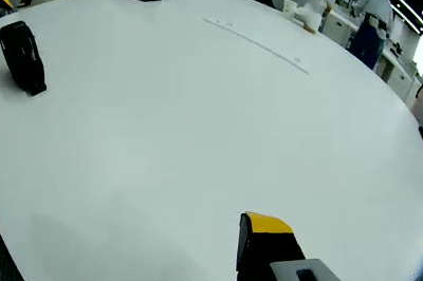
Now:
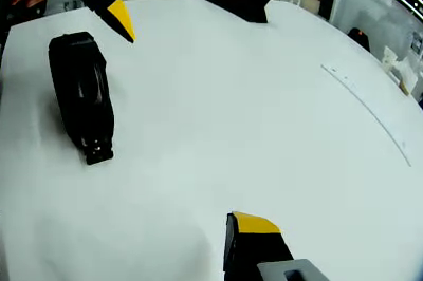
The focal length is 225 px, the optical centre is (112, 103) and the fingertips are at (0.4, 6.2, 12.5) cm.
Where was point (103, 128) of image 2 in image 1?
[38, 74]
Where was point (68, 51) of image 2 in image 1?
[16, 28]
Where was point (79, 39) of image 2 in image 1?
[17, 24]
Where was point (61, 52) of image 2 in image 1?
[8, 32]
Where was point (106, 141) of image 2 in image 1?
[42, 80]
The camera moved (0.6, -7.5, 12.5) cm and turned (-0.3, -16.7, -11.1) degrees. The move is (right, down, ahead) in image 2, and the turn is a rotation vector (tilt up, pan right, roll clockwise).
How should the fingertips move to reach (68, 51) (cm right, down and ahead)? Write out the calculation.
In image 1: (16, 28)
Lens distortion: too large to triangulate
Estimated depth: about 17.7 cm
Right of the camera: about -3.6 cm
Down from the camera: about -4.3 cm
Offset = (right, down, depth) - fingertips = (-3.6, -4.3, 17.7) - (0.4, 6.2, 12.5) = (-4.0, -10.5, 5.2) cm
Between the fingers? no
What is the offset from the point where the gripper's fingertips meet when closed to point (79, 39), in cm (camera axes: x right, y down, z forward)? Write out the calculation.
In image 1: (17, 24)
Lens distortion: too large to triangulate
Estimated depth: about 18.4 cm
Right of the camera: about -2.7 cm
Down from the camera: about -5.4 cm
Offset = (right, down, depth) - fingertips = (-2.7, -5.4, 18.4) - (0.4, 6.2, 12.5) = (-3.1, -11.6, 5.9) cm
Between the fingers? no
